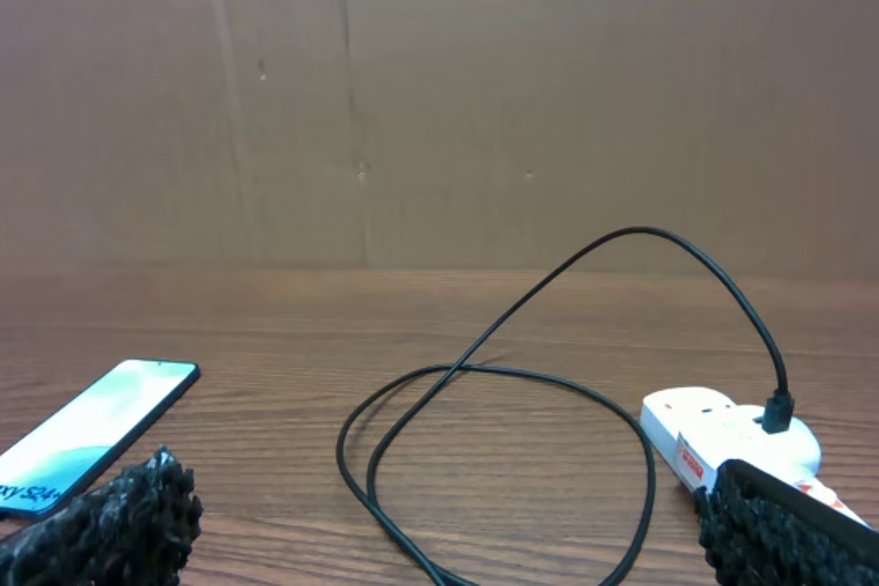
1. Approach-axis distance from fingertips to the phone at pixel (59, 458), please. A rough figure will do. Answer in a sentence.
Moving straight along its axis, the tool tip reaches the level of the phone at pixel (59, 458) after 0.20 meters.
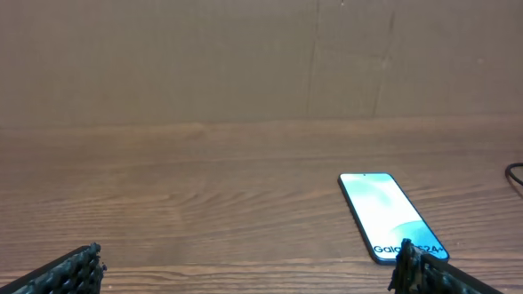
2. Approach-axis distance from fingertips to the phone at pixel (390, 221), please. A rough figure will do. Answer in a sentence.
Moving straight along its axis, the tool tip reaches the level of the phone at pixel (390, 221) after 0.20 meters.
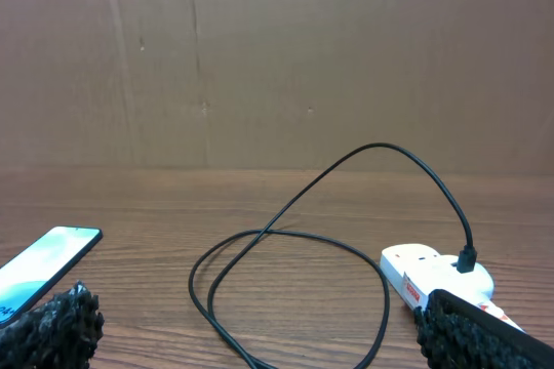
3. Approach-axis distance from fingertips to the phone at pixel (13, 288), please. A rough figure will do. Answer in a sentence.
Moving straight along its axis, the tool tip reaches the level of the phone at pixel (13, 288) after 0.20 meters.
